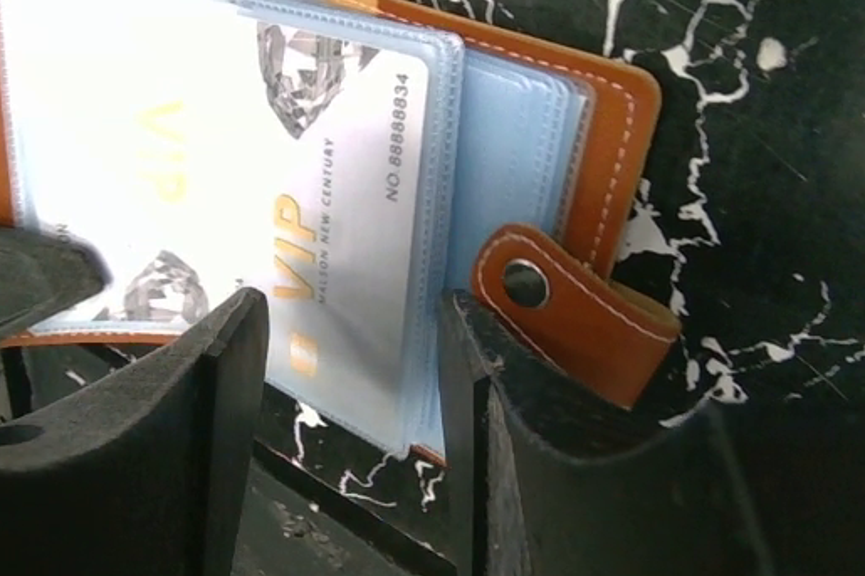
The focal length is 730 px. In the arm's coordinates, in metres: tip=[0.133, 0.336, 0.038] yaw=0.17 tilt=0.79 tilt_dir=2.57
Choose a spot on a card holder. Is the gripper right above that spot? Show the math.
Card holder: pixel (534, 224)
Where the gripper would land: (365, 294)
Error right in the picture ≈ 0.033 m
Error up in the picture ≈ 0.021 m
Picture right, in the arm's axes = (cos(yaw), sin(yaw)) = (cos(0.17), sin(0.17)) = (0.986, 0.169)
Picture up, in the arm's axes = (-sin(yaw), cos(yaw)) = (-0.169, 0.986)
Move = error right · picture right + error up · picture up = 0.033 · (0.986, 0.169) + 0.021 · (-0.169, 0.986) = (0.029, 0.026) m
Goal = tip + move = (0.133, 0.336) + (0.029, 0.026) = (0.162, 0.362) m
Distance to move = √(0.029² + 0.026²) = 0.039 m
Lined up (within 0.02 m)? 0.039 ≥ 0.02, so no
